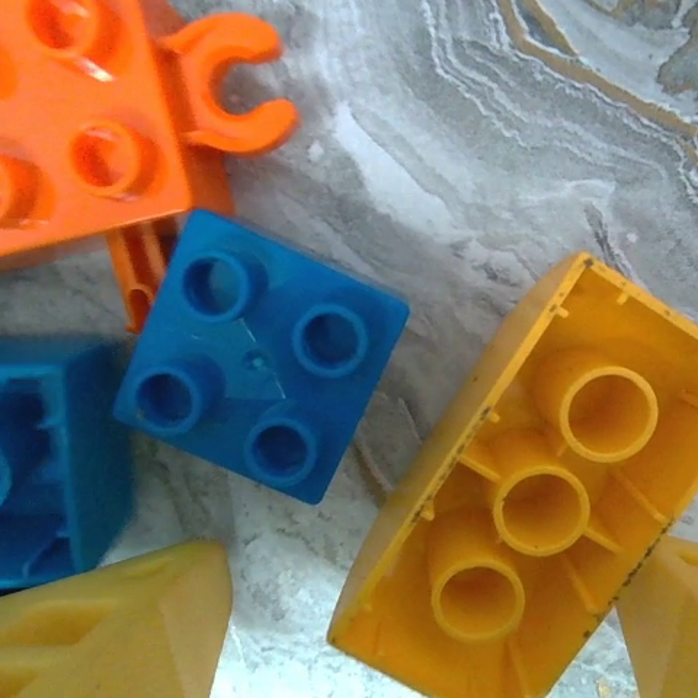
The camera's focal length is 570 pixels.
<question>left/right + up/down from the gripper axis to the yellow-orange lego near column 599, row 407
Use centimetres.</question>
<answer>Right: 2.6 cm, up: 2.9 cm</answer>
